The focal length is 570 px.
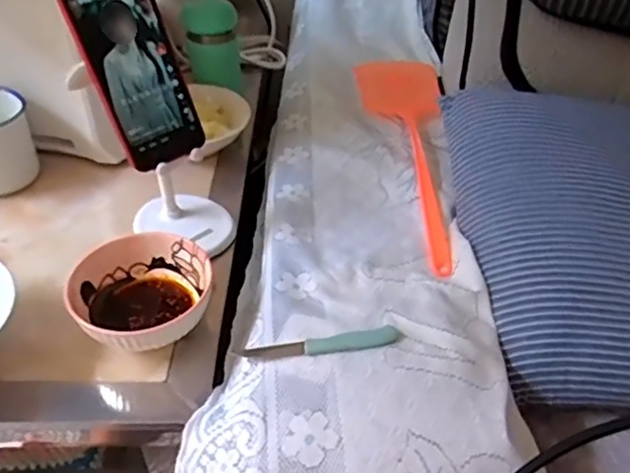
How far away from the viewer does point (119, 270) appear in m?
0.56

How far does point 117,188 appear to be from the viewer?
2.332 feet

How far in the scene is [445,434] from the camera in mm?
438

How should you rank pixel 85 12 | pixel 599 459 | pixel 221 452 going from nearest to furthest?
pixel 221 452 → pixel 85 12 → pixel 599 459

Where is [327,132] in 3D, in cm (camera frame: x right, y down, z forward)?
(1.9, -14.0, 77.6)

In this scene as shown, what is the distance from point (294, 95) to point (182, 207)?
30.5 centimetres

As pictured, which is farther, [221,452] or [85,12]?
[85,12]

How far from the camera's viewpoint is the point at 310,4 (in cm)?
99.2

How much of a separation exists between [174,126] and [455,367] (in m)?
0.34

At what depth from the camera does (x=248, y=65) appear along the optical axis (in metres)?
0.94

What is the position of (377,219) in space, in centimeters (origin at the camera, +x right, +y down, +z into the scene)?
(7.4, -2.0, 66.0)

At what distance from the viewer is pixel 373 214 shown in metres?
0.67

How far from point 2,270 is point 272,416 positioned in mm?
270

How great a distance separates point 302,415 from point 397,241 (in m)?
0.25

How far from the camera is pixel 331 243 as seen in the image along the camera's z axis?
0.62 m

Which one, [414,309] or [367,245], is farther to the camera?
[367,245]

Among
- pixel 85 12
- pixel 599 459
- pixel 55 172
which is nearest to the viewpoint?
pixel 85 12

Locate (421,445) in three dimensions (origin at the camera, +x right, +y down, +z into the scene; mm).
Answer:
(82, 162, 433)

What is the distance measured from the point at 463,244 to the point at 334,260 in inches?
5.49

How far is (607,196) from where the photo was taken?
76.9 cm

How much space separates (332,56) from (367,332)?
560 mm

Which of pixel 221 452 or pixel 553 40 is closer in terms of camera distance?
pixel 221 452

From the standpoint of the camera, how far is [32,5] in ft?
1.97
